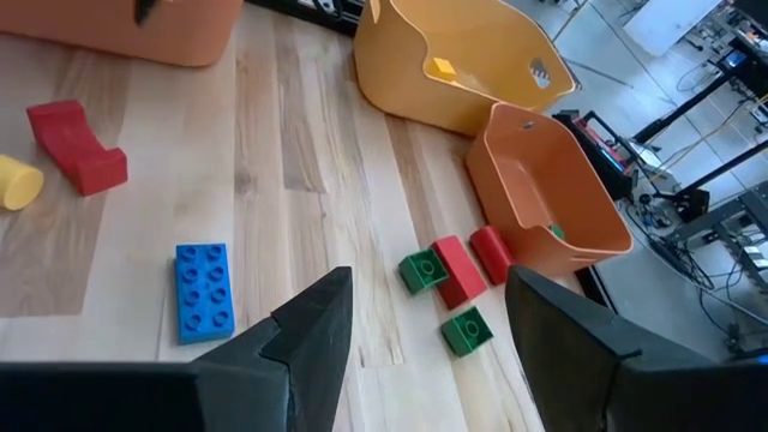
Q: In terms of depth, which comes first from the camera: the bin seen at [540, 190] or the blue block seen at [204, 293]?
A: the blue block
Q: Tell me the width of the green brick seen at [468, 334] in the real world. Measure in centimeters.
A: approx. 3.7 centimeters
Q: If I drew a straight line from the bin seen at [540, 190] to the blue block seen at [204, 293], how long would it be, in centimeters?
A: approx. 44.5 centimeters
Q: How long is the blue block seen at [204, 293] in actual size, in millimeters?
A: approx. 65 millimeters
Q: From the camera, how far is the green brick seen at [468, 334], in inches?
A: approx. 13.1 inches
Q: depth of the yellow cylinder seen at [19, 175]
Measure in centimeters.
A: approx. 23.1 centimeters
